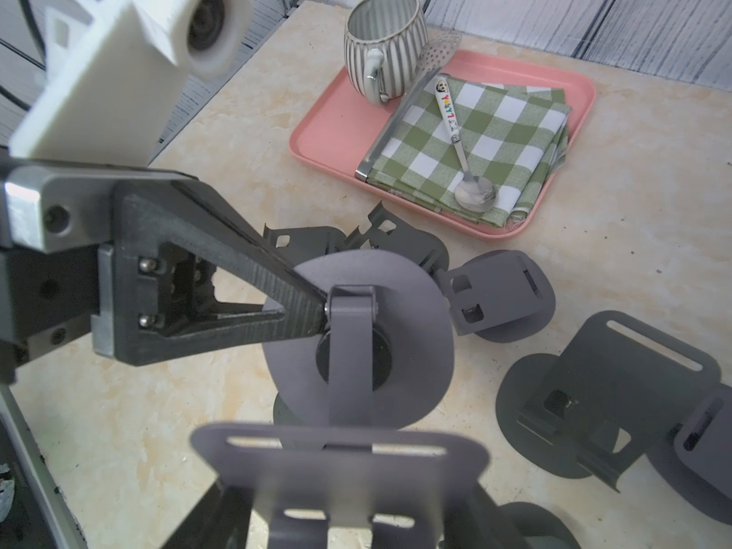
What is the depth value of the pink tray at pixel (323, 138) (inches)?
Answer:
16.1 inches, roughly.
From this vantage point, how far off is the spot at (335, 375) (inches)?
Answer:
Depth: 3.8 inches.
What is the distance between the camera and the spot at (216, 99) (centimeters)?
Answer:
It's about 49.3 centimeters away.
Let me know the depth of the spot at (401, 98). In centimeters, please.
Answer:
The spot at (401, 98) sits about 37.0 centimeters away.
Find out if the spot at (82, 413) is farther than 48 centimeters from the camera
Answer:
no
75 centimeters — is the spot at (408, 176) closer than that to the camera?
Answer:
yes
